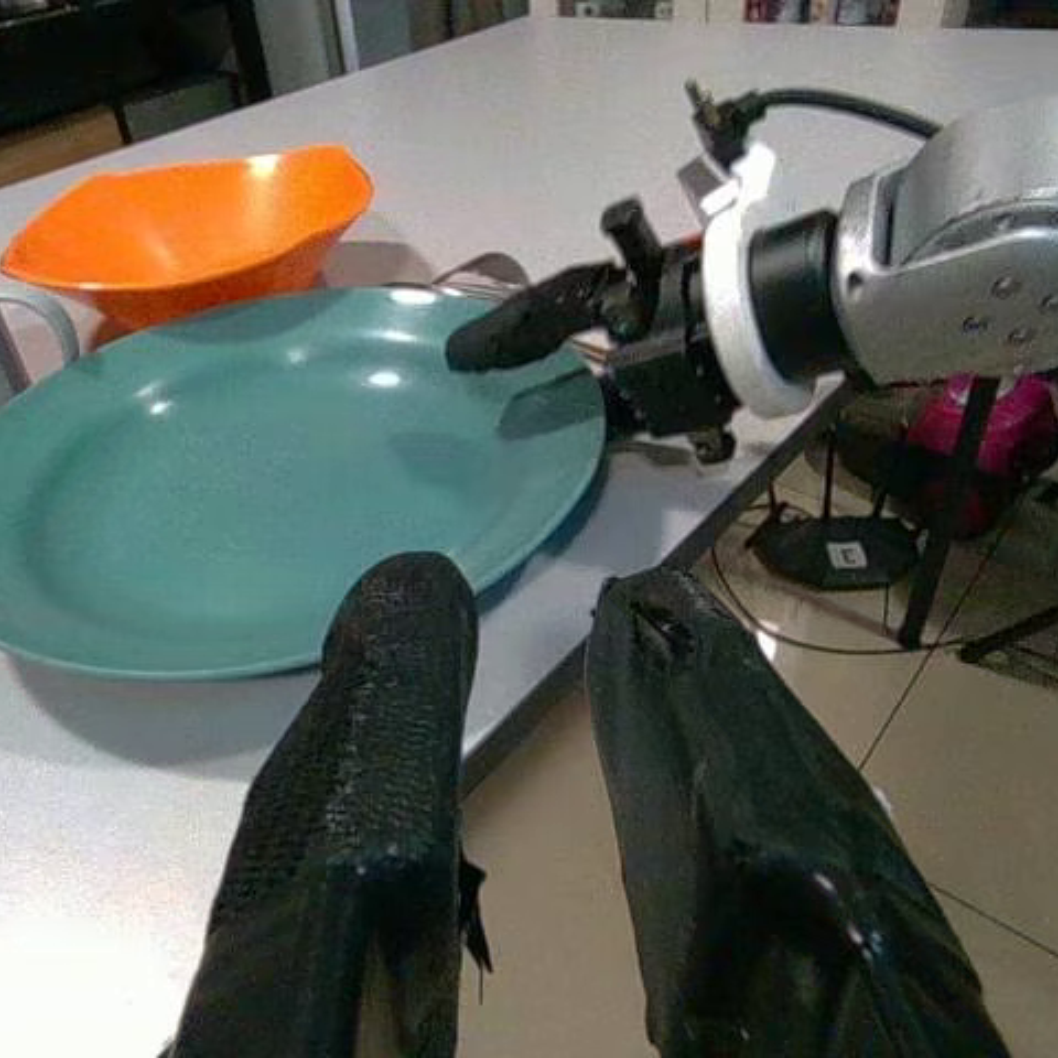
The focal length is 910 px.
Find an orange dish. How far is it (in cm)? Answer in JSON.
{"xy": [245, 203], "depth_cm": 48.8}
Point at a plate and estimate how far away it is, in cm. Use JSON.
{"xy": [168, 512], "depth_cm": 32.1}
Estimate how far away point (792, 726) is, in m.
0.069
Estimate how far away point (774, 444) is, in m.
0.337
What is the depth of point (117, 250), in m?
0.468
